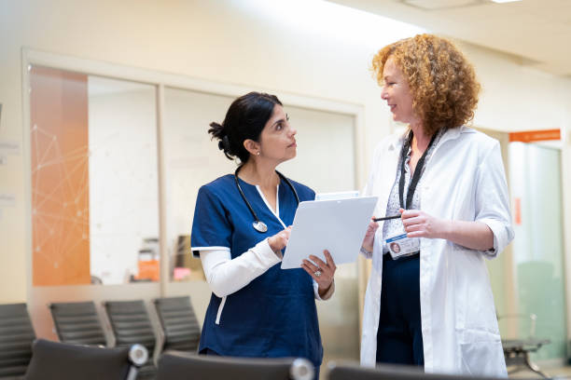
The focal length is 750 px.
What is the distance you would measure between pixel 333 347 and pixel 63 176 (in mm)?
3607

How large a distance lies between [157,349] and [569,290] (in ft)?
24.9

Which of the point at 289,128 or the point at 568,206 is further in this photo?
the point at 568,206

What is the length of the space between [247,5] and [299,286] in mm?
5000

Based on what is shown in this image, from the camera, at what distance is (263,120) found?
2.91 m

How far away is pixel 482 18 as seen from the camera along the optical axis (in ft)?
27.4

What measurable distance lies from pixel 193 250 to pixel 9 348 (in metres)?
2.92

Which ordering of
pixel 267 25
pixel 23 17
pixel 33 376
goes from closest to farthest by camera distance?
pixel 33 376 → pixel 23 17 → pixel 267 25

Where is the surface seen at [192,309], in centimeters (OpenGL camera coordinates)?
(-80, -103, -645)

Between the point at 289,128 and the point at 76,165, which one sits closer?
the point at 289,128

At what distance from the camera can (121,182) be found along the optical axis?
6.25 m

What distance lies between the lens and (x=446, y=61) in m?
2.58

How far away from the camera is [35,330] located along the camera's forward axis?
5.61 metres

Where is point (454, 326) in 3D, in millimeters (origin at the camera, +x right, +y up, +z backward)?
(549, -443, -2438)

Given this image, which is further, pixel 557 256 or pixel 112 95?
pixel 557 256

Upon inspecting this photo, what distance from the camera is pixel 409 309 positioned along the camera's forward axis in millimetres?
2514

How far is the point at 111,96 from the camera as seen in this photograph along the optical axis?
6191 millimetres

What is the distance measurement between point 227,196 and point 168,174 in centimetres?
395

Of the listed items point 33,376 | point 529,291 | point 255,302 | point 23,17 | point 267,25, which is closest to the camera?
point 33,376

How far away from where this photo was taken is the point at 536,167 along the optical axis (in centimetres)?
1127

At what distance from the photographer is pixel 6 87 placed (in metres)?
5.47

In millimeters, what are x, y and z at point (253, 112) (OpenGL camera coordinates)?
(-124, 301, -2906)

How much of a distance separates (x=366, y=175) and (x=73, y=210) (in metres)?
3.88
